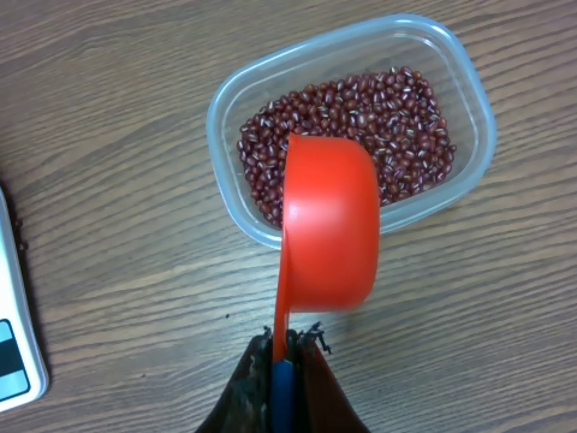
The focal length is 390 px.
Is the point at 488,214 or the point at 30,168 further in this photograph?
the point at 30,168

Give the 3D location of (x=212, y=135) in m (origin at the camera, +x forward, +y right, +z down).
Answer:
(0.228, -0.044, -0.047)

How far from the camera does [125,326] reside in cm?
29.5

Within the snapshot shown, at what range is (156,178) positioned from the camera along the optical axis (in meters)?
0.308

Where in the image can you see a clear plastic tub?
(465,89)

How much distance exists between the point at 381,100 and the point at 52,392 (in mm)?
320

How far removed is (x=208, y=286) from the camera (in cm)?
29.2

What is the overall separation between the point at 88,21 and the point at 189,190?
0.587 ft

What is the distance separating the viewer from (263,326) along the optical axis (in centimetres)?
28.4

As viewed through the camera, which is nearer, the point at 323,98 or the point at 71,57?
the point at 323,98

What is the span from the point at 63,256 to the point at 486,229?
0.321 m

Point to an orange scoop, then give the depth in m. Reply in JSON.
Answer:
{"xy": [331, 223], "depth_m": 0.090}

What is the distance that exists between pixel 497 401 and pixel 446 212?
132mm

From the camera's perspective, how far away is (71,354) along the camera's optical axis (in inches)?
11.66

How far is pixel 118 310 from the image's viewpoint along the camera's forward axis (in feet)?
0.974

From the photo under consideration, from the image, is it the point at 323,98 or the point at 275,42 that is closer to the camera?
the point at 323,98

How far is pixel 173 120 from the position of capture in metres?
0.314

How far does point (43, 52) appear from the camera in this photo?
1.100ft

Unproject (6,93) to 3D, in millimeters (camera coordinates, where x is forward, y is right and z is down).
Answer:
(333, -241, -105)
